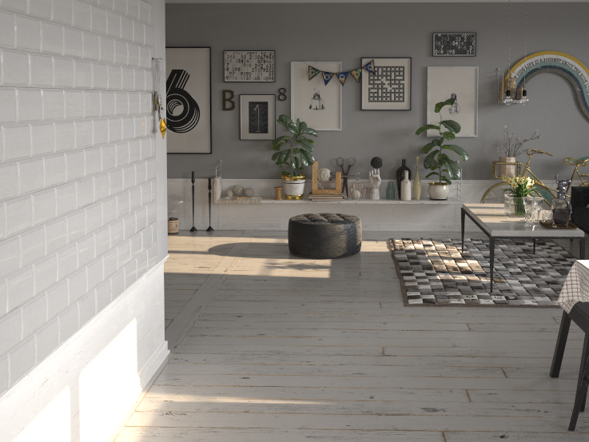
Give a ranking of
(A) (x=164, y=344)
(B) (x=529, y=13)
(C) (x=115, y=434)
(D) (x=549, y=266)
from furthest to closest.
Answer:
(B) (x=529, y=13)
(D) (x=549, y=266)
(A) (x=164, y=344)
(C) (x=115, y=434)

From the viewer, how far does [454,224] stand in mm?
8160

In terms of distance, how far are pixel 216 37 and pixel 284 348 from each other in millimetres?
4660

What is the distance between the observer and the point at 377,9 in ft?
25.6

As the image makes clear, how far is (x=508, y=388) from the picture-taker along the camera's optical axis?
380 centimetres

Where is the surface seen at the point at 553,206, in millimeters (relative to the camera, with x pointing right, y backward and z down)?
(2035, -5489, -110)

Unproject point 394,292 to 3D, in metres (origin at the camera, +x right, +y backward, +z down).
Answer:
(0.79, -5.65, 0.56)

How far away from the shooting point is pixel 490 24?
25.4 feet

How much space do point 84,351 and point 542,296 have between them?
360cm

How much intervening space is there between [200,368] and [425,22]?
5.17 metres

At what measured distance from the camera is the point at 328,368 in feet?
13.5

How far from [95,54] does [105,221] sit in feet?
2.40

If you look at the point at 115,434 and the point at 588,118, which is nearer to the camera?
the point at 115,434

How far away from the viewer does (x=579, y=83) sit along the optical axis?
774 centimetres

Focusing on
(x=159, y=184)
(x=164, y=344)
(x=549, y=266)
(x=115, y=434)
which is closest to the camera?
(x=115, y=434)

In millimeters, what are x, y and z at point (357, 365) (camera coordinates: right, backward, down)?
(363, -4138, 818)

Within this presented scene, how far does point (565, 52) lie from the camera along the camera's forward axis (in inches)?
304

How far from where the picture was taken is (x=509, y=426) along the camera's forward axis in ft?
11.1

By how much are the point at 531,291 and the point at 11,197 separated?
14.2 ft

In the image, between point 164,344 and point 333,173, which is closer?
point 164,344

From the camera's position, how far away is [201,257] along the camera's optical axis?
692 centimetres

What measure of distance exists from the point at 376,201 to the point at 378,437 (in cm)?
477

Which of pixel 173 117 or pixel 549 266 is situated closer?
pixel 549 266
